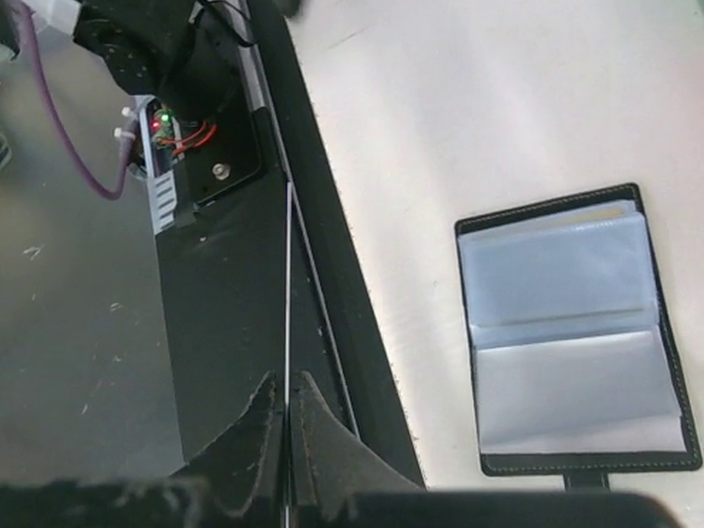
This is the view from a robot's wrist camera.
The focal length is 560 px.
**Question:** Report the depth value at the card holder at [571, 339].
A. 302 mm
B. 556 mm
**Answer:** A. 302 mm

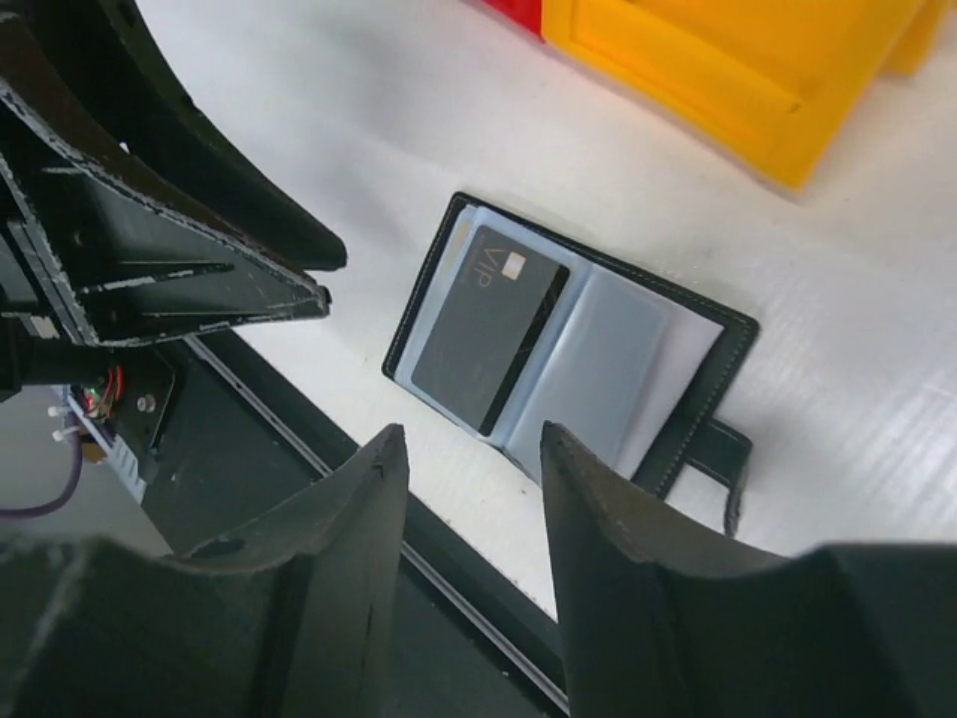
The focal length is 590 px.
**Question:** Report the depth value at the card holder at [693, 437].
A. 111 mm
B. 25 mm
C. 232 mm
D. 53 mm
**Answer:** C. 232 mm

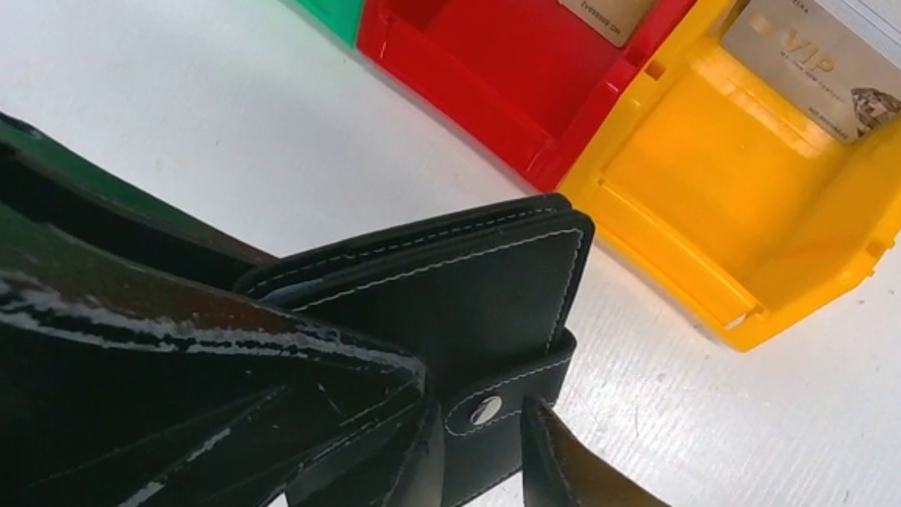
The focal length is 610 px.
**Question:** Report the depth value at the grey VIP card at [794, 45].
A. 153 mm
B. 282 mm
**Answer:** B. 282 mm

